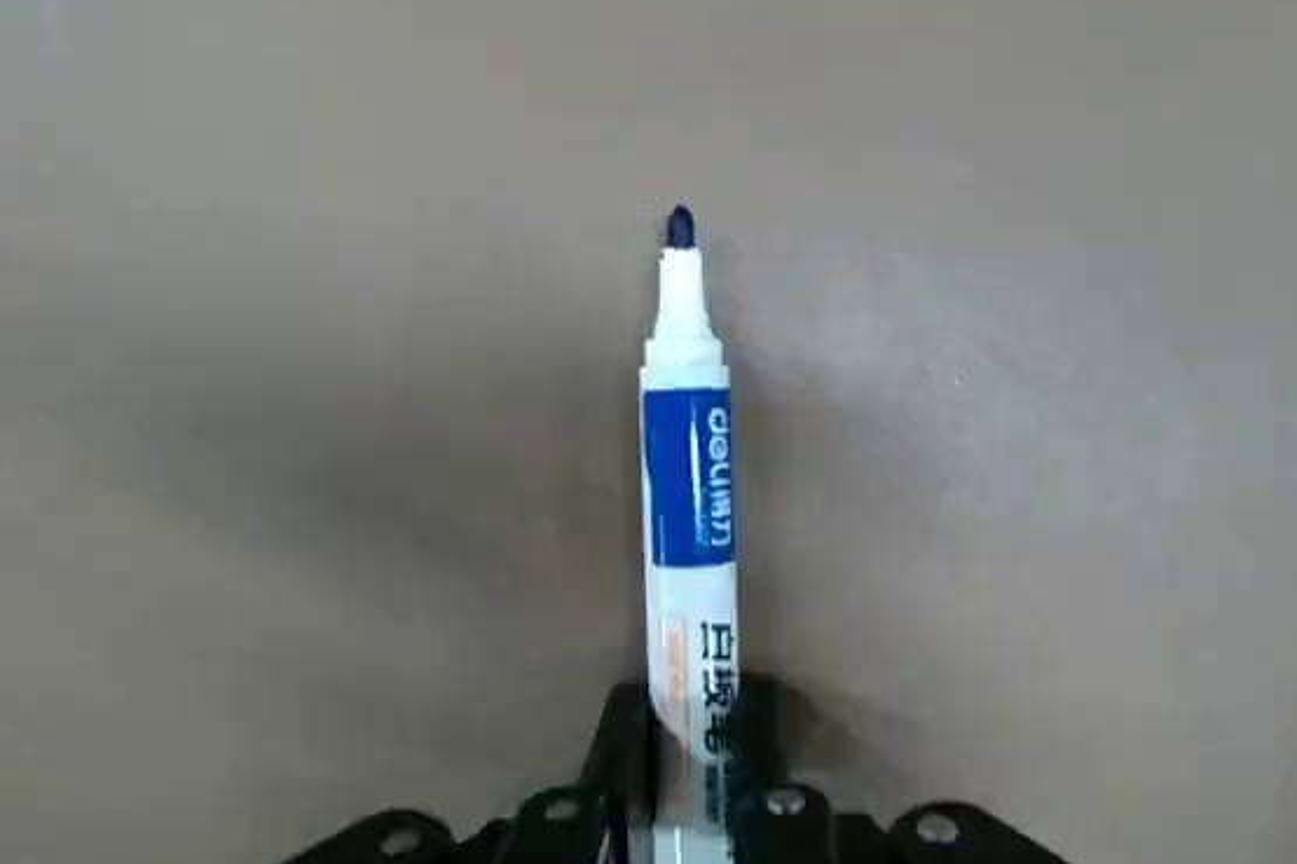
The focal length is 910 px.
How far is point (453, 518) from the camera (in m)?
0.155
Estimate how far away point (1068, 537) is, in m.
0.154
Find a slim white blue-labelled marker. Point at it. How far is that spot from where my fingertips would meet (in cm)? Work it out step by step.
Where the fingertips would meet: pixel (702, 724), depth ≈ 15.6 cm
Slim white blue-labelled marker: pixel (684, 378), depth ≈ 13.8 cm
Ahead = object depth − fingertip depth = 13.8 − 15.6 = -1.8 cm
Right of the fingertips ≈ -0.2 cm
Down from the fingertips ≈ -5.9 cm
Distance = √(ahead² + right² + down²) = √((-1.8)² + (-0.2)² + (-5.9)²) = 6.2 cm
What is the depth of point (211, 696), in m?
0.156
